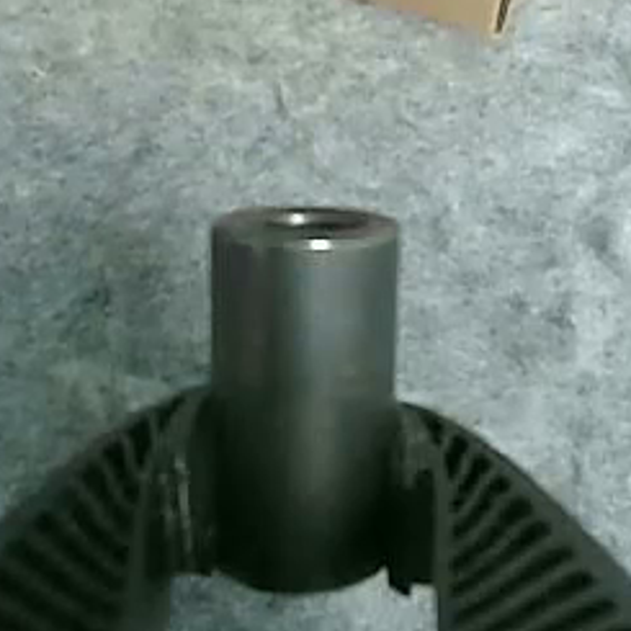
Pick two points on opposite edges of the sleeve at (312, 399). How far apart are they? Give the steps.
Physical span: about 1.8 cm
Edge pixels: (217, 398), (394, 401)
Span in the image = sqrt((394 - 217)^2 + (401 - 398)^2) = 177 px
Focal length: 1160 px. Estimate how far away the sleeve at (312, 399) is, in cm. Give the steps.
Distance from the camera = focal length * physical span / span in the image = 1160 * 1.8 / 177 = 11.8 cm
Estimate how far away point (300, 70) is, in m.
0.232
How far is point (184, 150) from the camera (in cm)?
22.0
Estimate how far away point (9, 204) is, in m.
0.211
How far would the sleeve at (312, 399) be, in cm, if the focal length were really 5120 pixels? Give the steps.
Distance from the camera = focal length * physical span / span in the image = 5120 * 1.8 / 177 = 52.1 cm
